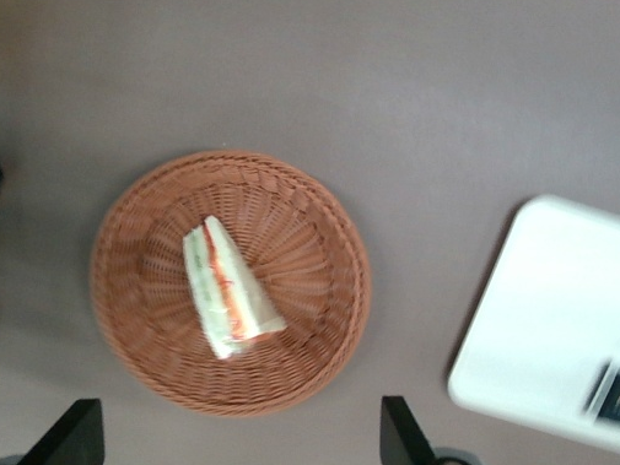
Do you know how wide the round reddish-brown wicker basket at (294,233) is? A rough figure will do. Approx. 29cm.
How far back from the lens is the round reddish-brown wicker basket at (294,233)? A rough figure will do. Approx. 53cm.
